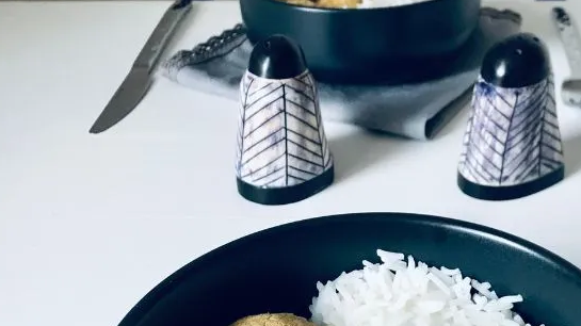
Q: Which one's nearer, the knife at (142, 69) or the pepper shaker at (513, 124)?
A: The pepper shaker is closer to the camera.
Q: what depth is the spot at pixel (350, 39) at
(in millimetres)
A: About 808 millimetres from the camera.
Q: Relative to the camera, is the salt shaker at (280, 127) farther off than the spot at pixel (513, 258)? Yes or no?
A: Yes
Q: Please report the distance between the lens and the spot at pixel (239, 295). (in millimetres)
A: It's roughly 600 millimetres from the lens.
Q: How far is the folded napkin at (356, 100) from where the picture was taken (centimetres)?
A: Close to 81.4 centimetres.
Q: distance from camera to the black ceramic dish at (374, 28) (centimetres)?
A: Roughly 80.6 centimetres from the viewpoint.
